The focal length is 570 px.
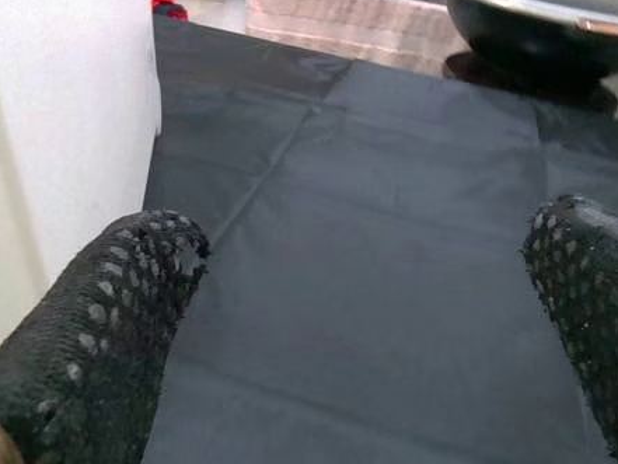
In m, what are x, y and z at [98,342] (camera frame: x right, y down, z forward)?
(-0.024, 0.013, 0.067)

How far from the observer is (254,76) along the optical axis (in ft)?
2.16

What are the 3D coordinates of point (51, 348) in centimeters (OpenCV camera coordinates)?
(-2.8, 1.3, 6.3)

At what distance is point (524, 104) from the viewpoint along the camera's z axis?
693mm

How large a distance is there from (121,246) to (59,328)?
1.9 centimetres

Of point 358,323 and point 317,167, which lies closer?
point 358,323

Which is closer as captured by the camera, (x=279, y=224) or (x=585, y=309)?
(x=585, y=309)

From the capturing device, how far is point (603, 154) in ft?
1.95

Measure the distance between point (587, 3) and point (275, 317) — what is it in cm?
65.7

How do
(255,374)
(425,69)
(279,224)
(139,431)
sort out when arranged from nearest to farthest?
(139,431) → (255,374) → (279,224) → (425,69)

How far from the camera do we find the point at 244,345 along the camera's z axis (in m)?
0.32

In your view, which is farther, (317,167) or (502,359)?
(317,167)

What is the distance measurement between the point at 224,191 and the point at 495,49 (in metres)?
0.57

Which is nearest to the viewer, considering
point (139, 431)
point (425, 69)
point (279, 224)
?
point (139, 431)

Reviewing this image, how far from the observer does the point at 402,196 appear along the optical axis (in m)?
0.47

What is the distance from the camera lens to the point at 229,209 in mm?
426

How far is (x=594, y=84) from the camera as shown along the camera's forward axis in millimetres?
847

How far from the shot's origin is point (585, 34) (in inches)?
28.89

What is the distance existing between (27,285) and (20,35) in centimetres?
8.9

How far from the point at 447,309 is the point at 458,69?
1.999ft

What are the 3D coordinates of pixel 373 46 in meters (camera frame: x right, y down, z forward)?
(0.133, -0.382, 1.158)

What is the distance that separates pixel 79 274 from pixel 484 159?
0.53 meters

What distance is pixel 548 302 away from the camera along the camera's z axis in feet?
0.30
